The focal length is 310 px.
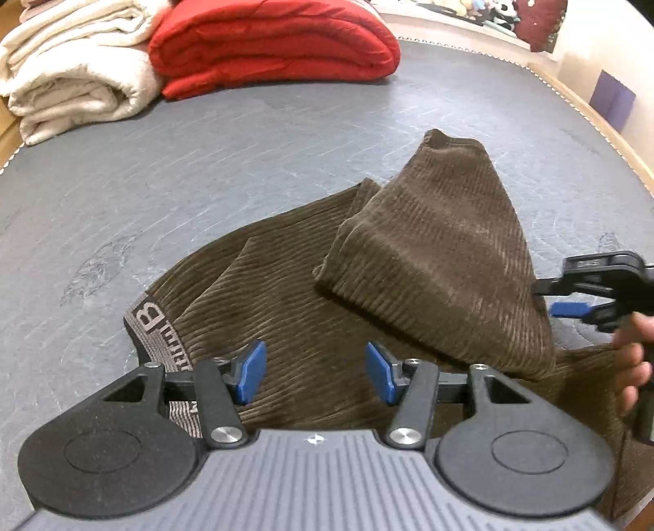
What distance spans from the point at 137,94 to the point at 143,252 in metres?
0.472

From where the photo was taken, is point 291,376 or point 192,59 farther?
point 192,59

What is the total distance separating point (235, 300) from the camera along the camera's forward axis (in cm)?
27.6

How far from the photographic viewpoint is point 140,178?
16.35 inches

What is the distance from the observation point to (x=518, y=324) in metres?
0.228

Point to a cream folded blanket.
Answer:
(78, 77)

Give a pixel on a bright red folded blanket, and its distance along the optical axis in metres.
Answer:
(269,44), 0.531 metres

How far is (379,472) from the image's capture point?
51 mm

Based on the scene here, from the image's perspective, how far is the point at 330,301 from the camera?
0.283 meters

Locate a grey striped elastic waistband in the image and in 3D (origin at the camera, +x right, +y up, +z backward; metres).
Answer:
[153, 327], at (-0.156, -0.047, -0.250)

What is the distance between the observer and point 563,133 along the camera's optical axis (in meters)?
0.670

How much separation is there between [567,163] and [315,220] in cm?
75.5

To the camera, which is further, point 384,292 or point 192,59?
point 192,59

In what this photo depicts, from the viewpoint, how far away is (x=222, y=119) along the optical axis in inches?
20.09

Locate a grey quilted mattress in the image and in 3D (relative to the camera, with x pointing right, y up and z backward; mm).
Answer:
(204, 163), at (-183, 178, -430)

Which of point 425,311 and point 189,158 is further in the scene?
point 189,158

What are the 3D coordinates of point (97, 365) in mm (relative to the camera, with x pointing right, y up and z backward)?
(-243, -96, -254)

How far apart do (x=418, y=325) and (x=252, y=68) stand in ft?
2.218

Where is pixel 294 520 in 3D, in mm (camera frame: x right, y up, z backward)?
(-5, -41, -39)

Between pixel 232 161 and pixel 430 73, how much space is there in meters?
0.781

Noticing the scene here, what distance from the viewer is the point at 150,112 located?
1.831 feet
